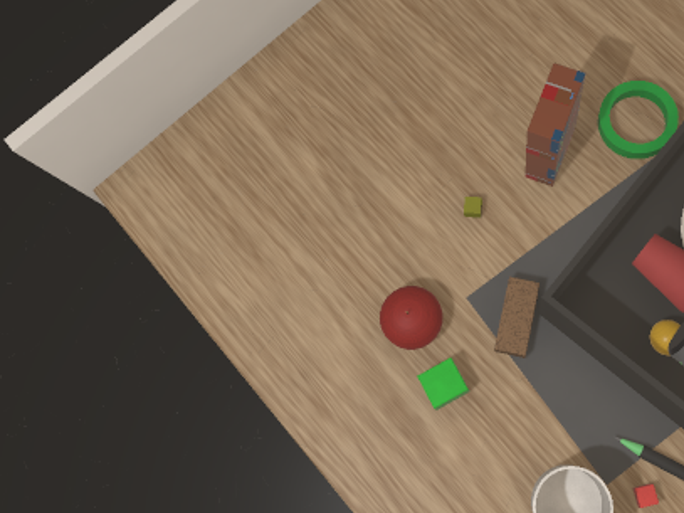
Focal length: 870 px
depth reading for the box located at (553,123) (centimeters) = 95.8
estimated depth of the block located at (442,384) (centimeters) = 105.2
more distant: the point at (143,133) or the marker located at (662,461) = point at (143,133)
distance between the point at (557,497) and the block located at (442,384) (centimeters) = 19.1
